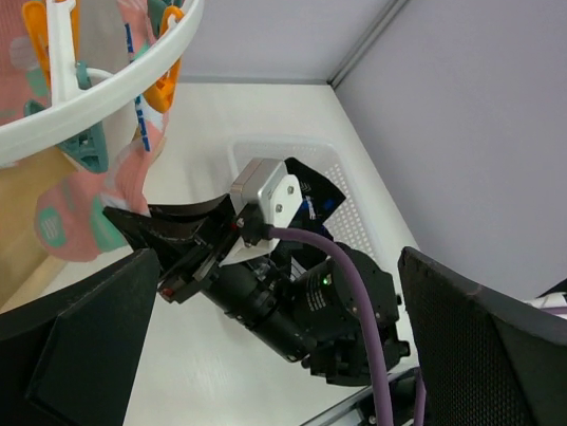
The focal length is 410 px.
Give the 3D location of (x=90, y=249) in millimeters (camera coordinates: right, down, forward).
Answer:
(-190, 36, 399)

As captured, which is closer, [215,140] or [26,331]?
[26,331]

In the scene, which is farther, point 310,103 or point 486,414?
point 310,103

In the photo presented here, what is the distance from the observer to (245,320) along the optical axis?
338 mm

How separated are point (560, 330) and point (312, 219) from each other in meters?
0.664

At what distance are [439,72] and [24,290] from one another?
0.902m

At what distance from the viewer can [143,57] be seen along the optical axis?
19.0 centimetres

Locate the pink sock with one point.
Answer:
(129, 162)

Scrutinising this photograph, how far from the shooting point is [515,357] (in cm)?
7.6

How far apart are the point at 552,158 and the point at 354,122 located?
0.507 m

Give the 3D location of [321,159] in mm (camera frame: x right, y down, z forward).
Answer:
(79, -114, 871)

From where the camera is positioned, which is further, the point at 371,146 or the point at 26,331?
the point at 371,146

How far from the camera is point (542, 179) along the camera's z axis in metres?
0.803

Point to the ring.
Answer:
(89, 107)

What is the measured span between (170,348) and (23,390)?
58.8 cm

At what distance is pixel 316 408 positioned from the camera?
2.254ft

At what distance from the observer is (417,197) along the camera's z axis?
1031mm

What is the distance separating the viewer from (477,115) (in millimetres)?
880

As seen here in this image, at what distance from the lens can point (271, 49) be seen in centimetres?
95.2
